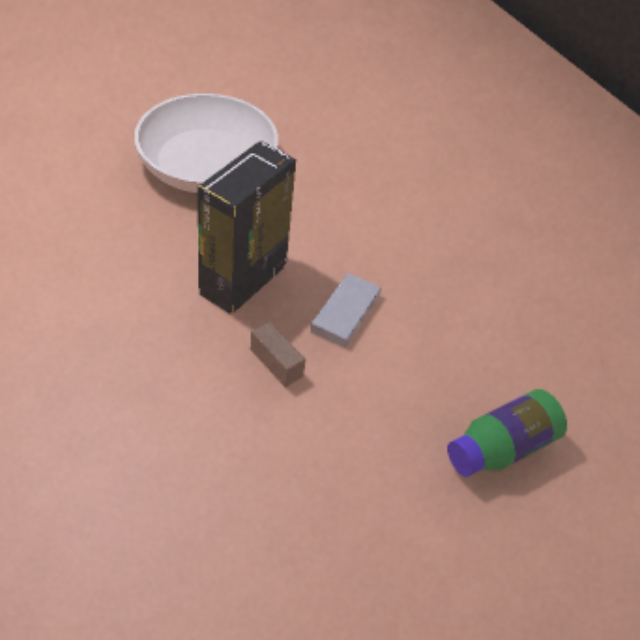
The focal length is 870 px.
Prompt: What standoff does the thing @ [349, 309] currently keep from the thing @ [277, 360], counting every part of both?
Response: 1.4 inches.

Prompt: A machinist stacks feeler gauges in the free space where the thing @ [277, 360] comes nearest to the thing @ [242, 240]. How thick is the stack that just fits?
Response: 1.6 inches.

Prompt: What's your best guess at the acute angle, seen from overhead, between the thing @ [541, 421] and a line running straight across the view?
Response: 31°.

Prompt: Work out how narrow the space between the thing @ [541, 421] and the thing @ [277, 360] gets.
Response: 5.4 inches.

